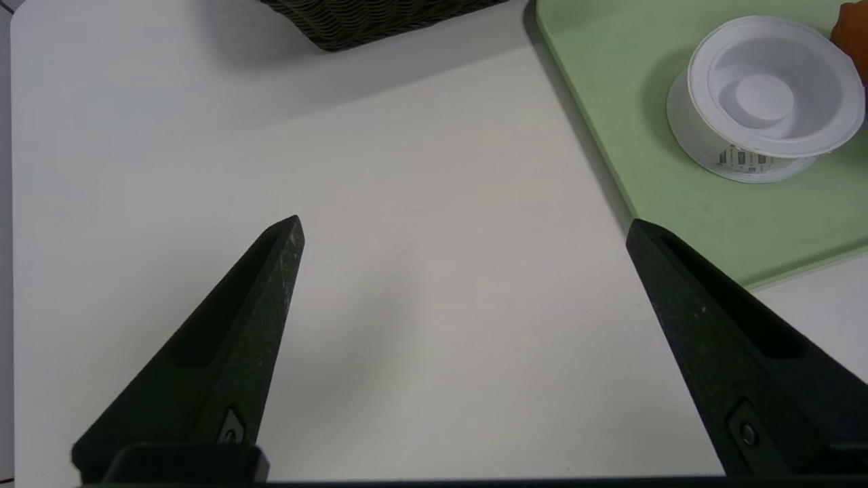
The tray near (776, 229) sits 11.2 inches from the camera.
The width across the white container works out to 4.0 inches.
